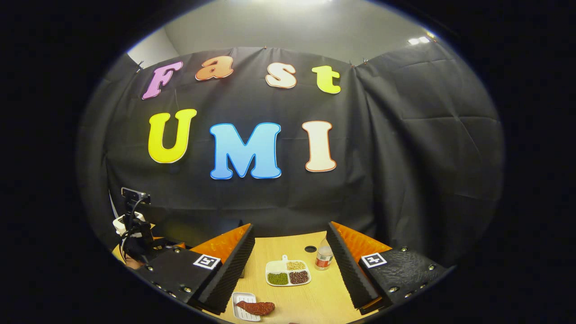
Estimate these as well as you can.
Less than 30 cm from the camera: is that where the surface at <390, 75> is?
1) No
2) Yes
1) No
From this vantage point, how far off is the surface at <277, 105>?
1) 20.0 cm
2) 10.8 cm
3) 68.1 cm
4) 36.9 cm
3) 68.1 cm
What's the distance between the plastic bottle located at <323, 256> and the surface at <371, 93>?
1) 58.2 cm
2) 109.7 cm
2) 109.7 cm
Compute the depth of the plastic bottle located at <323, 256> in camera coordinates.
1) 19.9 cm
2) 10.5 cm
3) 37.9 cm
3) 37.9 cm
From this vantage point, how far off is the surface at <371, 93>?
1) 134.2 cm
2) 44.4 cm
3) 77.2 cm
3) 77.2 cm
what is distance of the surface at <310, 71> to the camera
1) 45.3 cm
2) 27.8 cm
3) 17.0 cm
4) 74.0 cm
4) 74.0 cm
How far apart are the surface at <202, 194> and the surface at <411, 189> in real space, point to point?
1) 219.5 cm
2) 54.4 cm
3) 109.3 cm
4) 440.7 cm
3) 109.3 cm
